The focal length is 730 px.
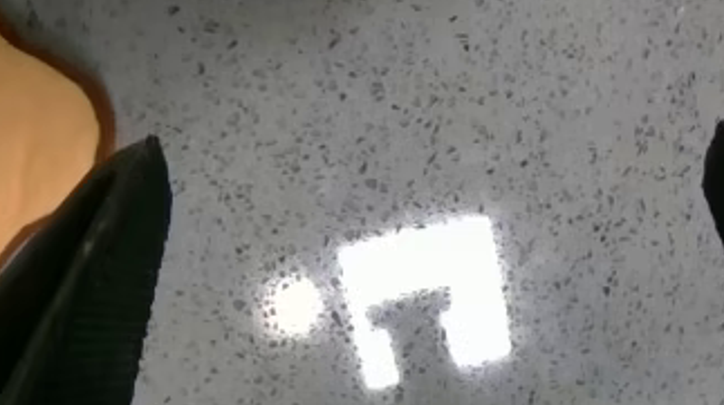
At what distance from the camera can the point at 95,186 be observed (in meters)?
0.102

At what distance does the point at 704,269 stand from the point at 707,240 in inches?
0.50

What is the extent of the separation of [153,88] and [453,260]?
0.432 feet

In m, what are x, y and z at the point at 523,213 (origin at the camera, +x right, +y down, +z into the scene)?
(0.065, 0.004, 0.288)

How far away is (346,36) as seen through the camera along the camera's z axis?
0.265m

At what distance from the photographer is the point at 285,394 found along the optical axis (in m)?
0.294

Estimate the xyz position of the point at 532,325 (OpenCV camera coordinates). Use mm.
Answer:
(71, 51, 300)

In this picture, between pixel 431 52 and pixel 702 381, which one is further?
pixel 702 381

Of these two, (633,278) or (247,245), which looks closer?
(247,245)

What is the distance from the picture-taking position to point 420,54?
270 millimetres

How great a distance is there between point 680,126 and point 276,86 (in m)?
0.161

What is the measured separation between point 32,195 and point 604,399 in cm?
24.1

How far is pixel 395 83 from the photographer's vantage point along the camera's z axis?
0.271 meters

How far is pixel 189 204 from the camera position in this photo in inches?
10.74

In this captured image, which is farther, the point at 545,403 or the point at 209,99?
the point at 545,403

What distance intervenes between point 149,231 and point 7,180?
155 millimetres

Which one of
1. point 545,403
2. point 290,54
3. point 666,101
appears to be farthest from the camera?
point 545,403

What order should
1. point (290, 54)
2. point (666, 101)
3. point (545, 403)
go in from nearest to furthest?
point (290, 54) < point (666, 101) < point (545, 403)

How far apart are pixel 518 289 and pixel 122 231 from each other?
22.1cm

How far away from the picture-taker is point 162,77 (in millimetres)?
261

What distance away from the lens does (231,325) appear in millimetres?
285

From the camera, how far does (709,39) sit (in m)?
0.281

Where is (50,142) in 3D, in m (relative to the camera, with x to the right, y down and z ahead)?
(-0.102, -0.020, 0.239)
